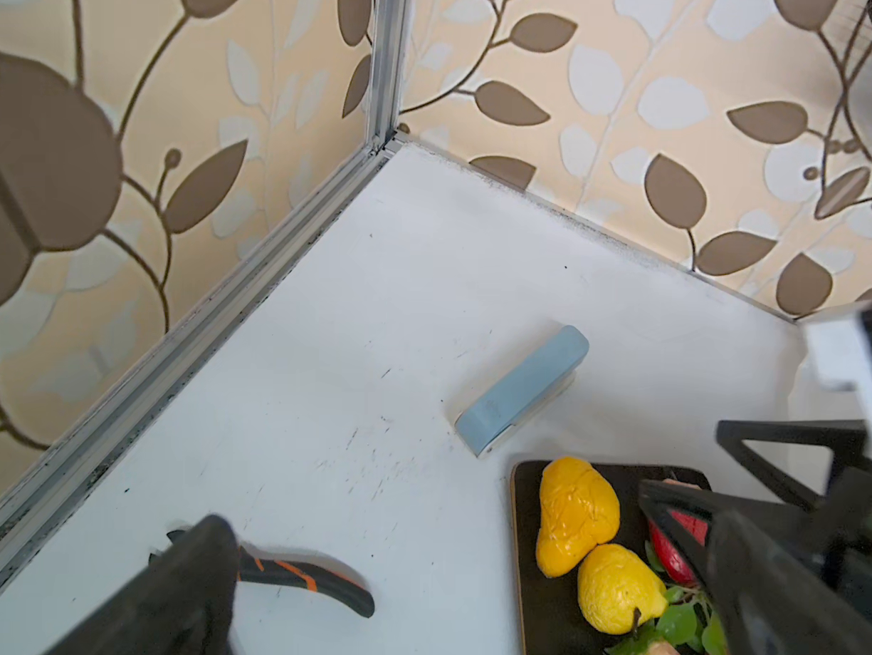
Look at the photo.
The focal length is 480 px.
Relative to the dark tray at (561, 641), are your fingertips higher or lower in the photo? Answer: Higher.
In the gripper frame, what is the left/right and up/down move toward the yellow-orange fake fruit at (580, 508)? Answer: Right 8.4 cm; down 23.3 cm.
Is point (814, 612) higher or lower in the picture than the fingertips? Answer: Lower.
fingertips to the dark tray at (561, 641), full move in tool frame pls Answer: Right 6.5 cm; down 29.9 cm; forward 13.9 cm.
